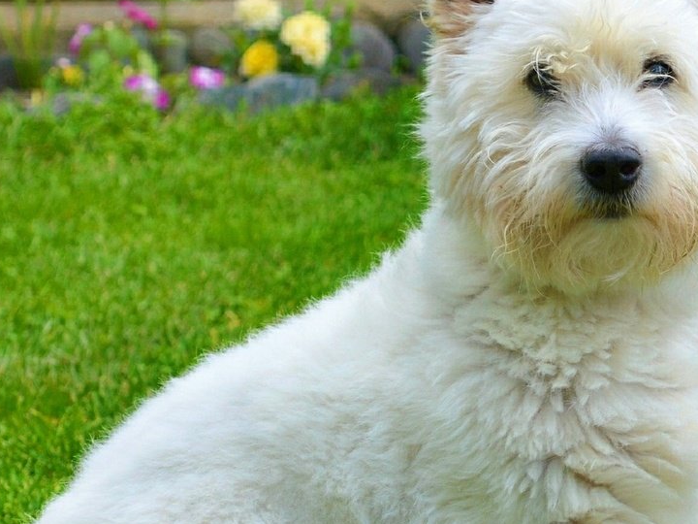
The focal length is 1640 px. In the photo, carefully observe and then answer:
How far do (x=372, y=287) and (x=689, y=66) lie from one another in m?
0.69

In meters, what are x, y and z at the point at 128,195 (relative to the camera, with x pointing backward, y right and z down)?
(-5.93, -0.79, -0.24)

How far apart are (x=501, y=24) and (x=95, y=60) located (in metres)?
4.20

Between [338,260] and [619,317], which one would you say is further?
[338,260]

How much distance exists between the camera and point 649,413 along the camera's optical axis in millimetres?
2656

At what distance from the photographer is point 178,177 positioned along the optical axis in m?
6.10

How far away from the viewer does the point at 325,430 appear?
2.75 metres

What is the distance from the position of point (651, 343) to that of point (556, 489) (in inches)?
12.0

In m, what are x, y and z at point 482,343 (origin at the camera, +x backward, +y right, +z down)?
(-2.73, 0.22, 0.14)

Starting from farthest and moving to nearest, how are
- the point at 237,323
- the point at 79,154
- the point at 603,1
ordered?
the point at 79,154, the point at 237,323, the point at 603,1

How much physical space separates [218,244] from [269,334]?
8.19 feet

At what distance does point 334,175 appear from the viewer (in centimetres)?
610

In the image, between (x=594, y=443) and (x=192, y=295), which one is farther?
(x=192, y=295)

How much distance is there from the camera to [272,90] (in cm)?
692

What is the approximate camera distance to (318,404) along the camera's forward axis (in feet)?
9.07

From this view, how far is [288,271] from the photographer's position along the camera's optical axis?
17.0ft

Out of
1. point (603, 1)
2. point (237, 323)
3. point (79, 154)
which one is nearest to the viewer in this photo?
point (603, 1)

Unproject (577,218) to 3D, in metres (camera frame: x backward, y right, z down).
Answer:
(-2.60, 0.37, -0.07)

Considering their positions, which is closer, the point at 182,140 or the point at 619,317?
the point at 619,317

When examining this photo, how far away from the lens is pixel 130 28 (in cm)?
704

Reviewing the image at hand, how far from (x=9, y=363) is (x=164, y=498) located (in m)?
1.92

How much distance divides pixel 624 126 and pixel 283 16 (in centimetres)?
467

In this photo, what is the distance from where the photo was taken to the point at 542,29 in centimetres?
265
